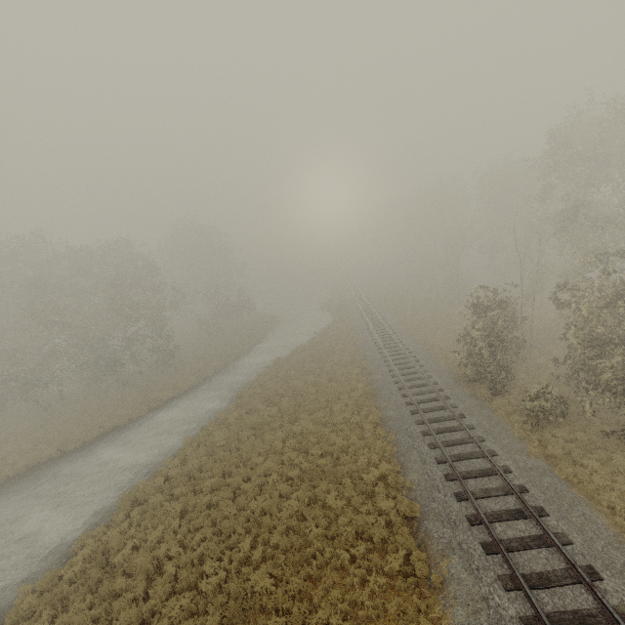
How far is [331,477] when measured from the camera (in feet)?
46.8

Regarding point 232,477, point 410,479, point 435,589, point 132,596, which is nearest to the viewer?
point 435,589

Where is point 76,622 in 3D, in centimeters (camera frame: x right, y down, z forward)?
(-742, 975, 983)

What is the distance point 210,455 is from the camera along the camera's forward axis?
18.0 m

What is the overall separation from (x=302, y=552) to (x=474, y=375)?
13390 mm

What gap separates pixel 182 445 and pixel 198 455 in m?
2.40

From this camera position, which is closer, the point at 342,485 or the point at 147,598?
the point at 147,598

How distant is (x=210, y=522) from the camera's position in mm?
12789

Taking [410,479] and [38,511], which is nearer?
[410,479]

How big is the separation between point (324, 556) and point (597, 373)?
13706 millimetres

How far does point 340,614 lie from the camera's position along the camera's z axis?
8.83m

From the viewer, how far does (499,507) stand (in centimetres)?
1070

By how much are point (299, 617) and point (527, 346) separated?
889 inches

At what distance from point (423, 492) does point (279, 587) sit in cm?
600

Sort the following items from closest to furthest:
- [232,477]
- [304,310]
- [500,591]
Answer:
[500,591] → [232,477] → [304,310]

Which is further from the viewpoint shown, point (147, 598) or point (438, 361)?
point (438, 361)

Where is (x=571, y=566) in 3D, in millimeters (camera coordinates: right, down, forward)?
(7039, 6907, 8484)

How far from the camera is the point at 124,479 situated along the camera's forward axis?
17.6 m

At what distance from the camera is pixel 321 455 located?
16203 mm

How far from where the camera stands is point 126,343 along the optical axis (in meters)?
31.3

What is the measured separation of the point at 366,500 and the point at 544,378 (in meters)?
13.5

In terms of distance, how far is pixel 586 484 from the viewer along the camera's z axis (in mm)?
11133
